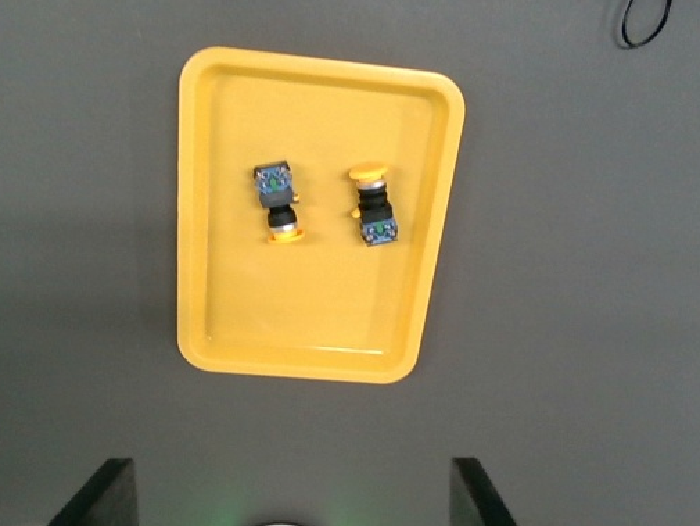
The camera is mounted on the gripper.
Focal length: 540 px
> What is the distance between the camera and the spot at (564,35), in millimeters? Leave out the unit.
531
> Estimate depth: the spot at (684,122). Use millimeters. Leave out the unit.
570
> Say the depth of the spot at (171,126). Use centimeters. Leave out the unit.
52.6
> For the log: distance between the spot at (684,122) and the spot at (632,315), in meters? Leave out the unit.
0.217
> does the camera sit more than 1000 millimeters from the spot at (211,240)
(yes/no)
No
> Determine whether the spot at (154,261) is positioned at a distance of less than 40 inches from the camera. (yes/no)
Yes
